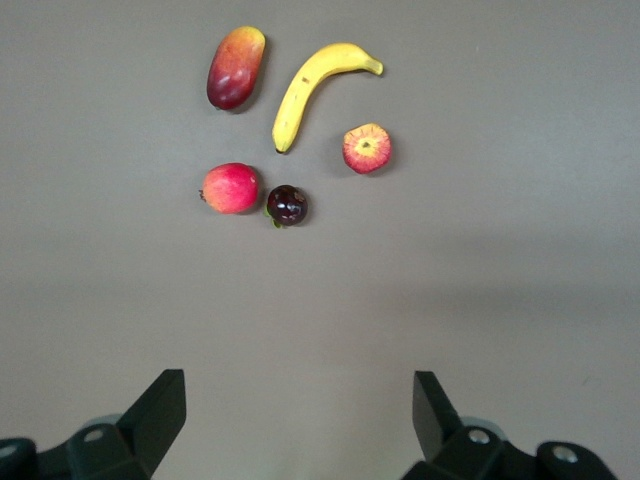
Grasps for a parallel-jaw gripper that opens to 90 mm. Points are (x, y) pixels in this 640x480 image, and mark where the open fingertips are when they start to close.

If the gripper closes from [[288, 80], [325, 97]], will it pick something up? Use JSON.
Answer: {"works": true}

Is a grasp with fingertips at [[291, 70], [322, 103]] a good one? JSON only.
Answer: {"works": true}

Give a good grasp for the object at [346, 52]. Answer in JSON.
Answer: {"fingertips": [[296, 69], [320, 100]]}

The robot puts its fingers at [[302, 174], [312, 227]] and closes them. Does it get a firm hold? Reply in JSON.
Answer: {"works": false, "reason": "slips"}

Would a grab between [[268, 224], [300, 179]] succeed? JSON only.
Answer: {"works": true}

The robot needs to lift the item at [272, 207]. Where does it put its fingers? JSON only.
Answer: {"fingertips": [[283, 178], [294, 231]]}

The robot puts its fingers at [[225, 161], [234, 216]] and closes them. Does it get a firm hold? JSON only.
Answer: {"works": true}

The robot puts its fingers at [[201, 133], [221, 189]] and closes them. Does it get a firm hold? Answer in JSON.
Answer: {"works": false, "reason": "finger_hits_object"}

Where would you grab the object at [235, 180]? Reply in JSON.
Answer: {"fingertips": [[232, 157], [232, 219]]}

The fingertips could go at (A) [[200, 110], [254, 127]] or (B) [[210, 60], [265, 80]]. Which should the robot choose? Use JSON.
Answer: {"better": "B", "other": "misses"}

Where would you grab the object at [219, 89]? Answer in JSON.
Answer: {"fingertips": [[209, 63], [265, 78]]}

